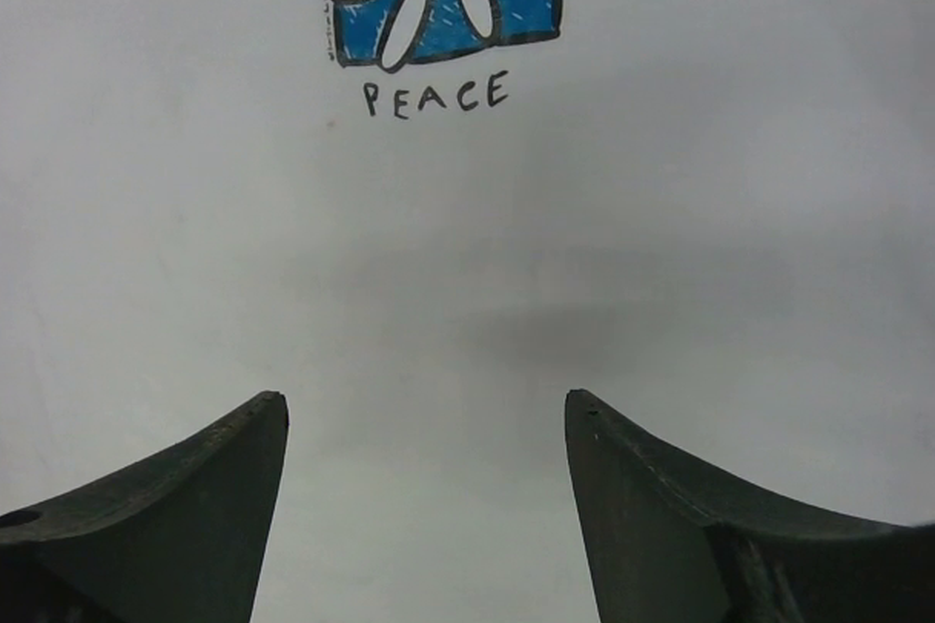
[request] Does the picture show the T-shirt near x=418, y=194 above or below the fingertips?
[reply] above
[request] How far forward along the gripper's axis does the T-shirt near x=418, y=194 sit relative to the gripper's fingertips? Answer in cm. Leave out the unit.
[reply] 8.2
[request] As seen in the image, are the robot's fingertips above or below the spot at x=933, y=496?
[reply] above
